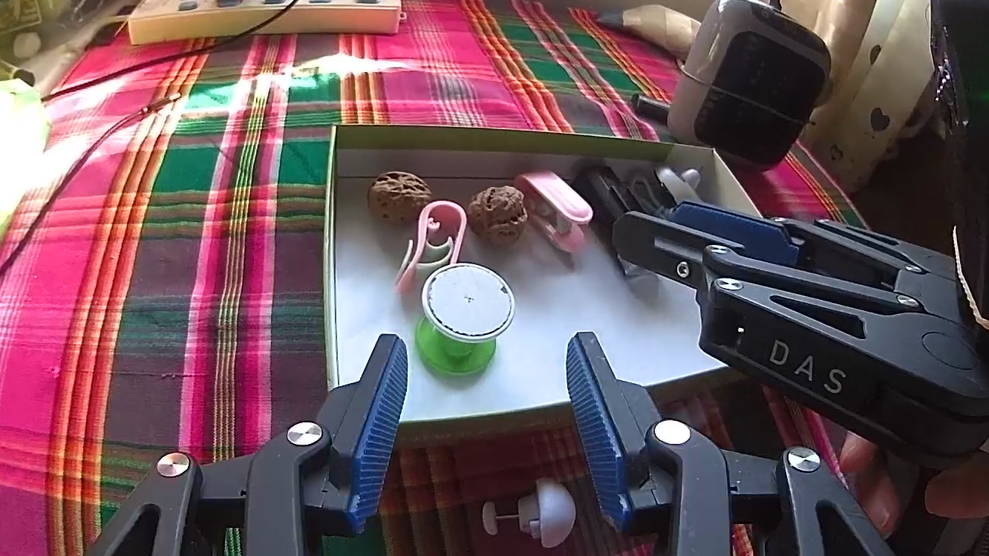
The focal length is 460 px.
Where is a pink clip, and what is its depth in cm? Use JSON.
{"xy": [557, 208], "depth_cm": 22.0}
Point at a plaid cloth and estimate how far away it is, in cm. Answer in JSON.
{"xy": [160, 315], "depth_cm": 16.1}
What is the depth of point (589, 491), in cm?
15.5
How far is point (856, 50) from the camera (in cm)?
39.3
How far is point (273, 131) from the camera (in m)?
0.25
